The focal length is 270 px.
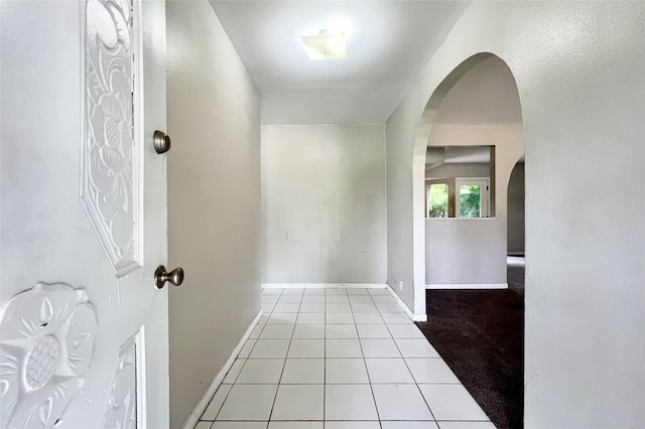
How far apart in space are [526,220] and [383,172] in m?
2.90

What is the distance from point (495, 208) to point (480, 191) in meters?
3.36

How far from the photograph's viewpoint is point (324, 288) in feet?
13.3

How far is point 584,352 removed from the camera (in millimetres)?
953

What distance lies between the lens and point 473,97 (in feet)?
9.96

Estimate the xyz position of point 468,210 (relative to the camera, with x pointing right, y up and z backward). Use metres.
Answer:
(3.80, 0.09, -6.94)

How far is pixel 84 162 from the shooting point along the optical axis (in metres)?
0.52

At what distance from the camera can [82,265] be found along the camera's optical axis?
0.51 metres

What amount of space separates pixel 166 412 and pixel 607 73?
1.81 metres

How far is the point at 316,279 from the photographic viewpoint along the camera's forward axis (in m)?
4.09

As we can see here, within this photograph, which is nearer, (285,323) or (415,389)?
(415,389)

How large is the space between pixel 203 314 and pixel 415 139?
2.43 meters

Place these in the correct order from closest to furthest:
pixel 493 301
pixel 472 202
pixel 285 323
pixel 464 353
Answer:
pixel 464 353, pixel 285 323, pixel 493 301, pixel 472 202

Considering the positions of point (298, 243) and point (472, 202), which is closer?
point (298, 243)

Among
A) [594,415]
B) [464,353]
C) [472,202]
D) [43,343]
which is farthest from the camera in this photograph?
[472,202]

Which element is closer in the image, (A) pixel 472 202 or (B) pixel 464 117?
(B) pixel 464 117

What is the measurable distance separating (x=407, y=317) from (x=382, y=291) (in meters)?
0.96

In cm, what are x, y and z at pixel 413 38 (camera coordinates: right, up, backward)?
(69, 132, -200)

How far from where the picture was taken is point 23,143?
402mm

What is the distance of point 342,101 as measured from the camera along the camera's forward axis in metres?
3.20

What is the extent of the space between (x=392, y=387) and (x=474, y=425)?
0.48 m

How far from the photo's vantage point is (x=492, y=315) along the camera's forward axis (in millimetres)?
2943

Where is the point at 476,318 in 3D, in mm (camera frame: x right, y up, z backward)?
(1655, -1123, -2867)
